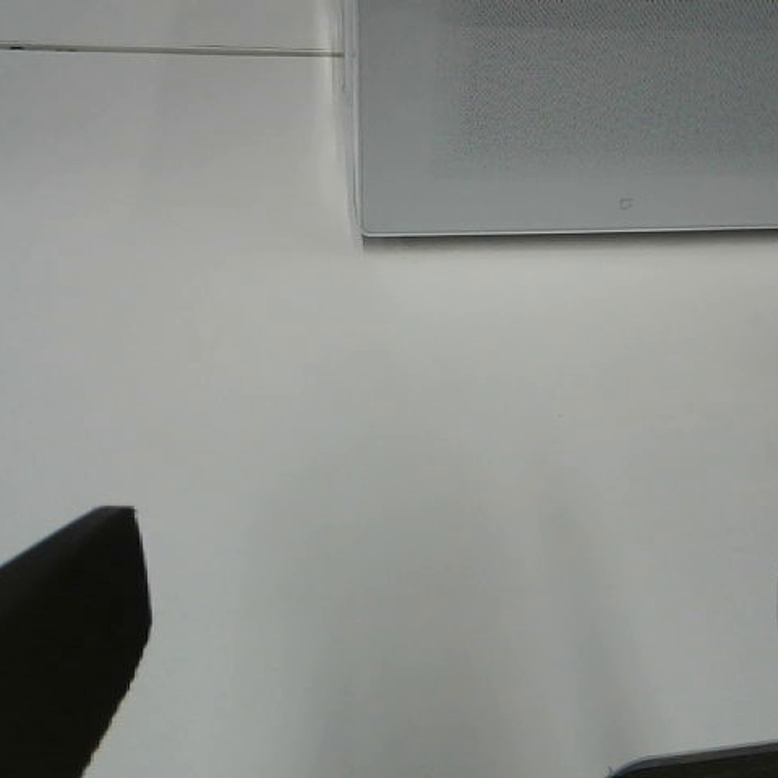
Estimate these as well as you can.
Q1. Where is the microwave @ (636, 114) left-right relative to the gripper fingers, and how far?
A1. right: 4.0 inches

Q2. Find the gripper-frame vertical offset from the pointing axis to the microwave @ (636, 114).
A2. up: 1.5 inches

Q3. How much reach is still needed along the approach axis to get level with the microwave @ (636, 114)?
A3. 15.0 inches

